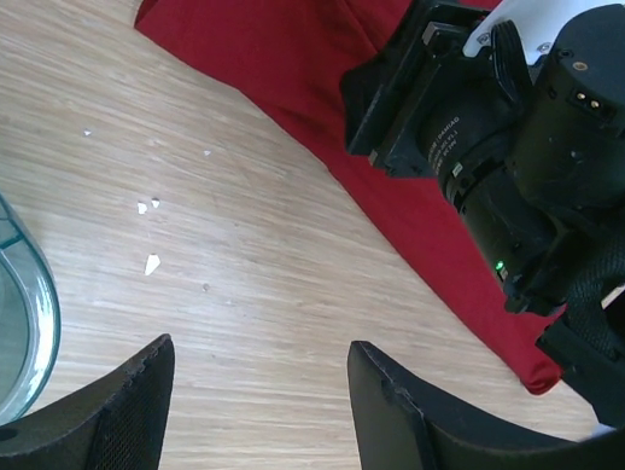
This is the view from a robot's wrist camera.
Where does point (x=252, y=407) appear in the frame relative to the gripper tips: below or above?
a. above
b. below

b

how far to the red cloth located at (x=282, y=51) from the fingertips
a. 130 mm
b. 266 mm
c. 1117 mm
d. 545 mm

b

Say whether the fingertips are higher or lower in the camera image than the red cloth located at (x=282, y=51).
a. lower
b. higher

a

